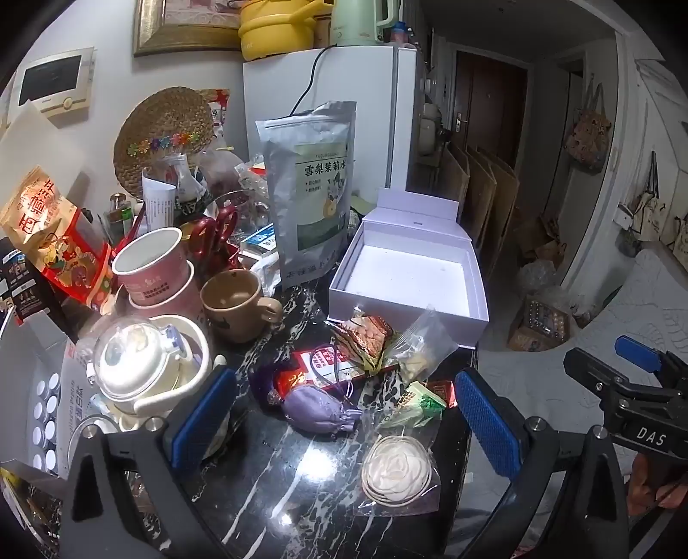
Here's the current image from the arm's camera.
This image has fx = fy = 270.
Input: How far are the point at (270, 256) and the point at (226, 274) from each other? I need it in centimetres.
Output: Approximately 7.6 cm
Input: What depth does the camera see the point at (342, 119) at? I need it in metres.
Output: Approximately 0.357 m
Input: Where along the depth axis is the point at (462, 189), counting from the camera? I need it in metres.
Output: Approximately 0.622 m
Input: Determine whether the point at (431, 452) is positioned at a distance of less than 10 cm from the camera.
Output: No
